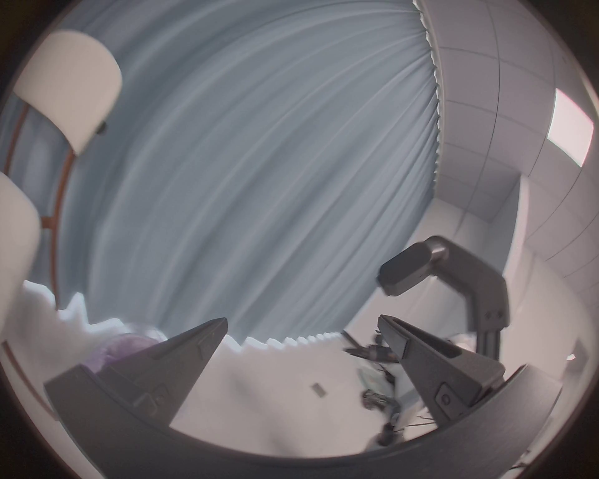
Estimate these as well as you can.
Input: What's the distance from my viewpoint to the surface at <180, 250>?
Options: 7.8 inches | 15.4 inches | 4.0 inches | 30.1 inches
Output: 15.4 inches
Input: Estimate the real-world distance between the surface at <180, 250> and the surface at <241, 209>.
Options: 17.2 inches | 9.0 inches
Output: 9.0 inches
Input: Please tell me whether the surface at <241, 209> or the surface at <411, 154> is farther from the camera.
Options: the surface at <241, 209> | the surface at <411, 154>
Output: the surface at <411, 154>
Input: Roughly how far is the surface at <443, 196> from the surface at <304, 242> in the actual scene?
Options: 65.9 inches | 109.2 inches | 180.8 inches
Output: 109.2 inches
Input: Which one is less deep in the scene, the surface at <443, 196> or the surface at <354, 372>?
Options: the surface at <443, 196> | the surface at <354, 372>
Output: the surface at <354, 372>
